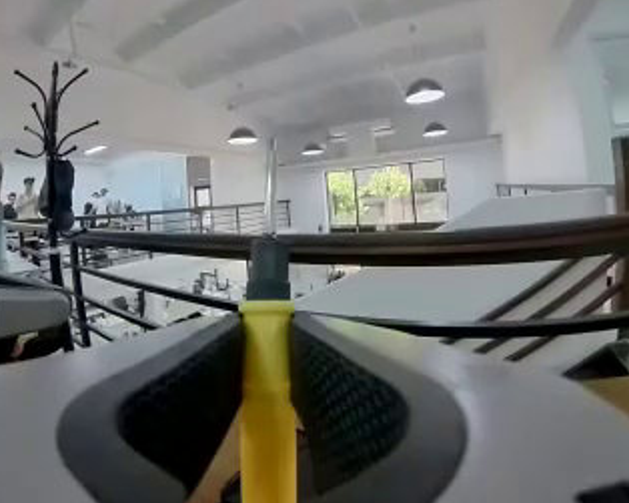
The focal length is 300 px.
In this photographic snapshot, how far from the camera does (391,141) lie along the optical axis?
6.256 m

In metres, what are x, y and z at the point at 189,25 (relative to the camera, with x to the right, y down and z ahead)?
(-1.799, -3.285, 3.379)

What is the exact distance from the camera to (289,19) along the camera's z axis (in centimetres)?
381.5

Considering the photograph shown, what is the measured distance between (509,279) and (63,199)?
2.740 meters

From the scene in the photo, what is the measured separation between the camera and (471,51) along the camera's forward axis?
14.658 ft

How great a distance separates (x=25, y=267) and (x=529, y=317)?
3664 mm

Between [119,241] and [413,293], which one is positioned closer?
[119,241]

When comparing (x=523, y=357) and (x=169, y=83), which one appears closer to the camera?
(x=523, y=357)

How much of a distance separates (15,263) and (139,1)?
3751 mm

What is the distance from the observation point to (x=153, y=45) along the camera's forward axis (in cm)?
371.7

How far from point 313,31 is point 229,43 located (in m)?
1.507

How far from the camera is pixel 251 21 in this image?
371.4 cm

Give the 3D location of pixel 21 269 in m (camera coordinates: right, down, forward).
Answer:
(-2.000, 0.249, 1.572)

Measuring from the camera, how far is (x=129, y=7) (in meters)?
2.836

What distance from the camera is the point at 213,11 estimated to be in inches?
124.72

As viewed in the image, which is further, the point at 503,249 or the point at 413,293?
the point at 413,293

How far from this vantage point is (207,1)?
3100 millimetres

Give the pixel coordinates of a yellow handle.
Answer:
[267, 429]
